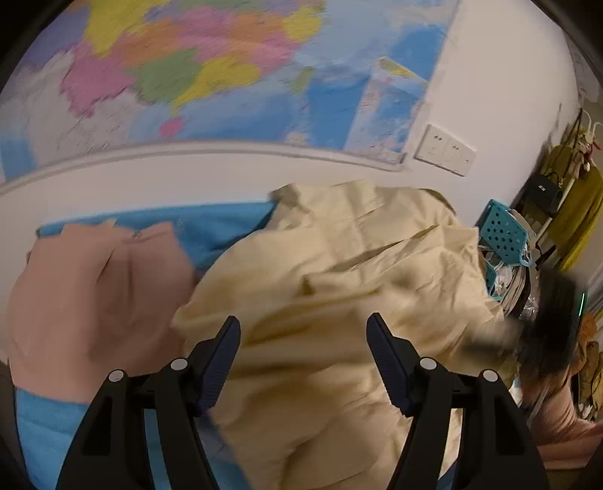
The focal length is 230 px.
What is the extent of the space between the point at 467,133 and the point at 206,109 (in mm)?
587

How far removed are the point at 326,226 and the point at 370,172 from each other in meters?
0.182

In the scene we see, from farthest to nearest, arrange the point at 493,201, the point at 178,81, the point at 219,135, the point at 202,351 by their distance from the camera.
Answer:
the point at 493,201 → the point at 219,135 → the point at 178,81 → the point at 202,351

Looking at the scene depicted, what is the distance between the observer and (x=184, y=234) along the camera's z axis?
0.347m

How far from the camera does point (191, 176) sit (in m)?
0.316

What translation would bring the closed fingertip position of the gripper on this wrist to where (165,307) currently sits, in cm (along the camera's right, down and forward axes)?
(-15.7, 2.1, 9.8)

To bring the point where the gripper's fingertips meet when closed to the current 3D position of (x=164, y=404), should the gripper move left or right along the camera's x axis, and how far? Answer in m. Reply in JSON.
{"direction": "left", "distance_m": 0.042}

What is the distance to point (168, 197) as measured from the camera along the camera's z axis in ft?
1.061

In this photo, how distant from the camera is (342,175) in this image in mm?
412

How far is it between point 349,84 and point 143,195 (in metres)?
0.374

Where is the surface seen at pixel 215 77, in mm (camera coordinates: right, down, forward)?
(-114, -242, 216)

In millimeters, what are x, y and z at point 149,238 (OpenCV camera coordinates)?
(-224, -32, 284)

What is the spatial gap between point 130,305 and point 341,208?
1.090ft

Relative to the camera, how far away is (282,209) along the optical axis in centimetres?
36.3

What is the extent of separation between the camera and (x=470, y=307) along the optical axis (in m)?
0.319

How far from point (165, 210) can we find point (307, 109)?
278 mm

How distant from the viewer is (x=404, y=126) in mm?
360

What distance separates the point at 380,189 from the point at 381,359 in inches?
14.05

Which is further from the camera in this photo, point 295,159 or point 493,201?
point 493,201

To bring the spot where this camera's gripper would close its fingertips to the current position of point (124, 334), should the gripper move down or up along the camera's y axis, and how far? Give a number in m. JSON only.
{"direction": "down", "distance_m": 0.046}

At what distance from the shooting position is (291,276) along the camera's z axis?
0.282 meters

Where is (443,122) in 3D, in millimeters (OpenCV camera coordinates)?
(313, -304, 368)

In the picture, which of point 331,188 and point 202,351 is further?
point 331,188

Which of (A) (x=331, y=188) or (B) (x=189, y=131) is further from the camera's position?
(A) (x=331, y=188)

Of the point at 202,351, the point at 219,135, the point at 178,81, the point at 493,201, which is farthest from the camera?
the point at 493,201

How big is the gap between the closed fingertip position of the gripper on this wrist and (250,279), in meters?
0.140

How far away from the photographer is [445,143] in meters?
0.415
